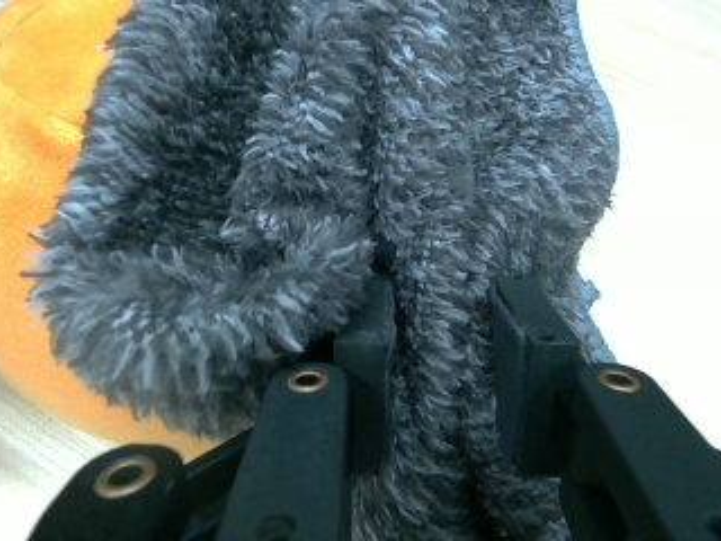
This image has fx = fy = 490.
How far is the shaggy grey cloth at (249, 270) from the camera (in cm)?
9.5
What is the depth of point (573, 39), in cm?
11.7
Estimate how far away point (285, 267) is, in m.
0.085
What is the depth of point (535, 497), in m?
0.087
